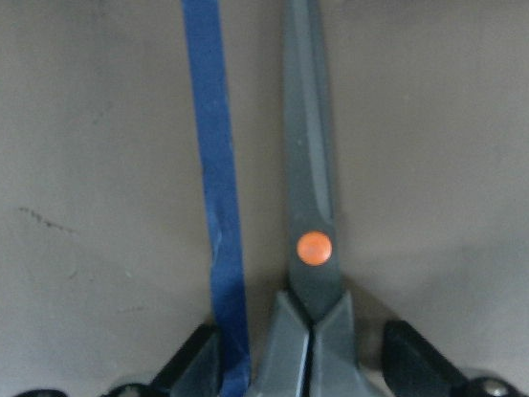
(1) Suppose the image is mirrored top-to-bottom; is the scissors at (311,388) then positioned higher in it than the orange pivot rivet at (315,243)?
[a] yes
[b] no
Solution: a
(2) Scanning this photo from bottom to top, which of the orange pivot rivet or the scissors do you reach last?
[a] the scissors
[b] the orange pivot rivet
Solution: b
